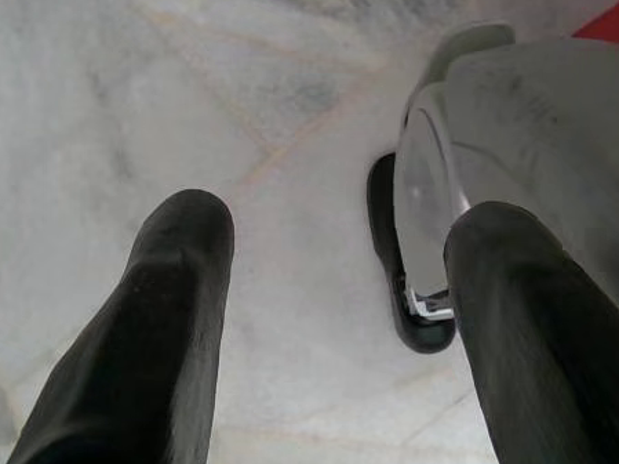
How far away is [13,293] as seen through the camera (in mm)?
603

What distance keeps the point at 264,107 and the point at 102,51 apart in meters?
0.179

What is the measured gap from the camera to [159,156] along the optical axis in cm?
57.5

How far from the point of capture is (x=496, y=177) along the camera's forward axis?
0.156 meters

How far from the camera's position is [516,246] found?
8.1cm

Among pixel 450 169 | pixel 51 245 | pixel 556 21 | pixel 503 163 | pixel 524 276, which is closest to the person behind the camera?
pixel 524 276

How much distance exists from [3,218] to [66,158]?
0.098 metres

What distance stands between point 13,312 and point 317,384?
0.339 metres

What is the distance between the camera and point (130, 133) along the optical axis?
57.5 cm

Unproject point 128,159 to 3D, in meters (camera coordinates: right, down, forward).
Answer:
(-0.189, -0.075, 0.578)

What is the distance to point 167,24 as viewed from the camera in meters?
0.559

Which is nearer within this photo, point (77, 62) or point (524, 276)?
point (524, 276)

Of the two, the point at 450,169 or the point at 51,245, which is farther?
the point at 51,245

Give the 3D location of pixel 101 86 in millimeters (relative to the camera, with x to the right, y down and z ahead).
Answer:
(-217, -151, 571)

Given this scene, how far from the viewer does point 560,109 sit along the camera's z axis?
136 millimetres

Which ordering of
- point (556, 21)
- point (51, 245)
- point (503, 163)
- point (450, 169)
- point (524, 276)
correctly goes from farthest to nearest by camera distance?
point (51, 245), point (556, 21), point (450, 169), point (503, 163), point (524, 276)

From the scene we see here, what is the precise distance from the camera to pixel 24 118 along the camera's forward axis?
0.580 m

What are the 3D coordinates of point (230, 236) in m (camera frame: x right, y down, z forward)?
(-0.014, 0.001, 0.101)

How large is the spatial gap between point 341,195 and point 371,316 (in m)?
0.128

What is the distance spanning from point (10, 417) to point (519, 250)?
2.216 feet

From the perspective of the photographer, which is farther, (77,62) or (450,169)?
(77,62)

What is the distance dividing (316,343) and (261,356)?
2.35 inches

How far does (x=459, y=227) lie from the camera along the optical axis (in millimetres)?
98
